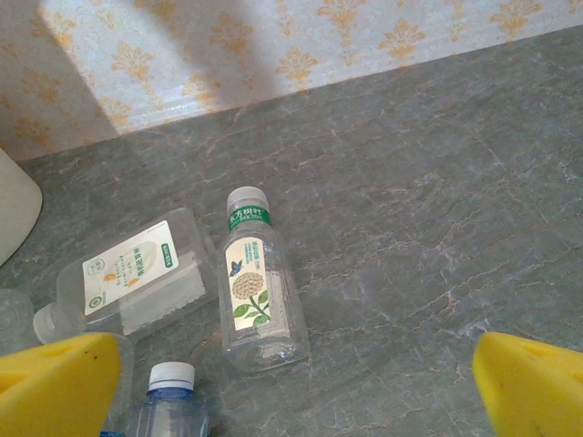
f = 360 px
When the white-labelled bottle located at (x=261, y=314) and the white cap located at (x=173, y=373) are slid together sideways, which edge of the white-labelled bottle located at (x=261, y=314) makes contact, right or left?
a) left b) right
a
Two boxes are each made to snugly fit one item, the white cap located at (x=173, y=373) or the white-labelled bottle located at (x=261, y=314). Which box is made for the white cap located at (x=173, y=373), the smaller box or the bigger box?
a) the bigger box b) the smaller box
b
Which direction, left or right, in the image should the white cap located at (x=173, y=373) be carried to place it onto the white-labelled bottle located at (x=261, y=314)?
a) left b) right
b
